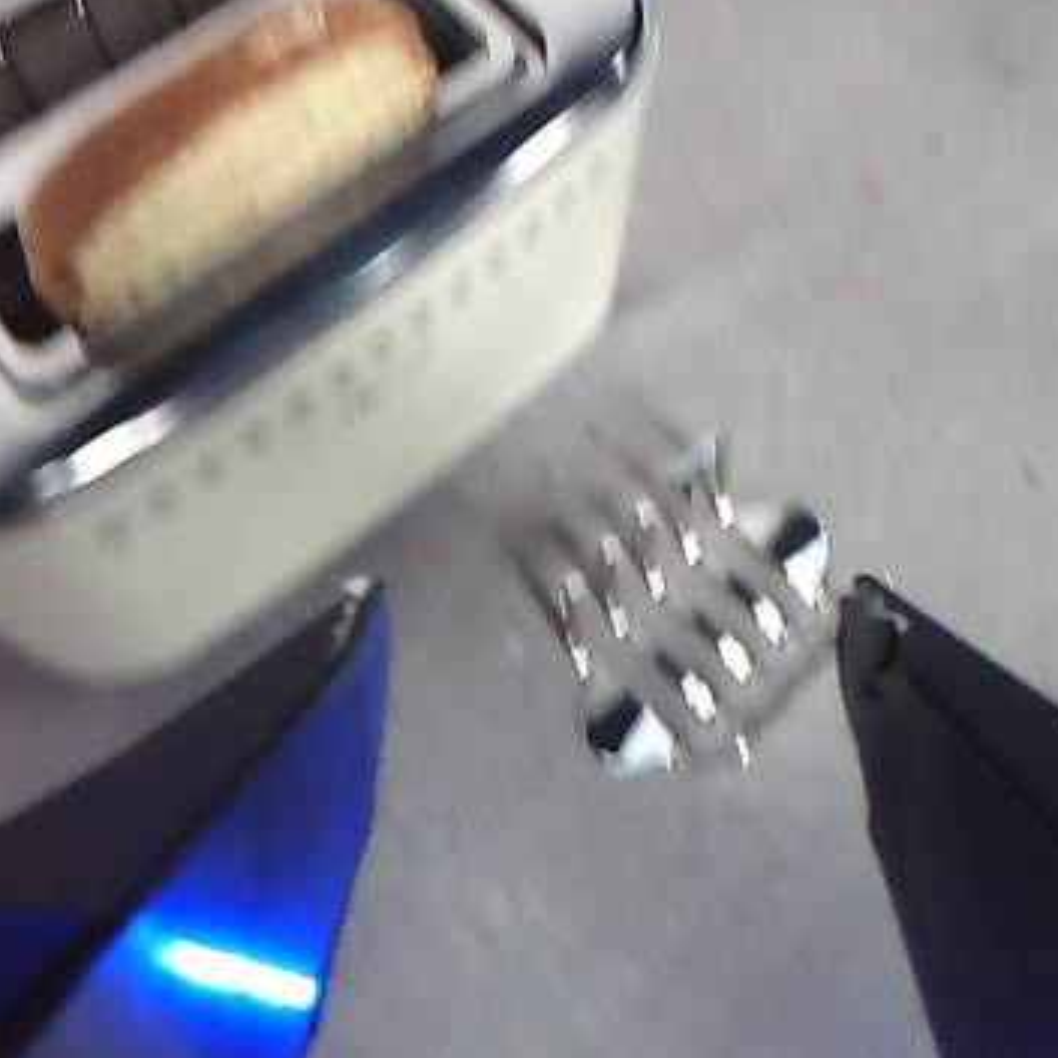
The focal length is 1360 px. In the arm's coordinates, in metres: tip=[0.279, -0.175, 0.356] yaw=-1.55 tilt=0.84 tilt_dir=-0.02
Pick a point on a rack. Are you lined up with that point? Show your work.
Rack: pixel (680, 593)
Spot straight below the gripper: (578, 930)
Gap right in the picture: about 0.036 m
Gap up in the picture: about 0.111 m
Picture right, in the arm's axes = (cos(yaw), sin(yaw)) = (cos(-1.55), sin(-1.55)) = (0.021, -1.000)
Picture up, in the arm's axes = (-sin(yaw), cos(yaw)) = (1.000, 0.021)
Move = gap right * picture right + gap up * picture up = 0.036 * (0.021, -1.000) + 0.111 * (1.000, 0.021) = (0.112, -0.034) m
Goal = tip + move = (0.279, -0.175) + (0.112, -0.034) = (0.391, -0.209) m
Distance to move = sqrt(0.112^2 + (-0.034)^2) = 0.117 m
Lined up (within 0.02 m)? 0.117 >= 0.02, so no
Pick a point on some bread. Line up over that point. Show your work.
Bread: pixel (226, 157)
Spot straight below the gripper: (578, 930)
Gap right in the picture: about -0.082 m
Gap up in the picture: about 0.145 m
Picture right, in the arm's axes = (cos(yaw), sin(yaw)) = (cos(-1.55), sin(-1.55)) = (0.021, -1.000)
Picture up, in the arm's axes = (-sin(yaw), cos(yaw)) = (1.000, 0.021)
Move = gap right * picture right + gap up * picture up = -0.082 * (0.021, -1.000) + 0.145 * (1.000, 0.021) = (0.143, 0.085) m
Goal = tip + move = (0.279, -0.175) + (0.143, 0.085) = (0.422, -0.090) m
Distance to move = sqrt(0.143^2 + 0.085^2) = 0.166 m
Lined up before moving (within 0.02 m)? 0.166 >= 0.02, so no
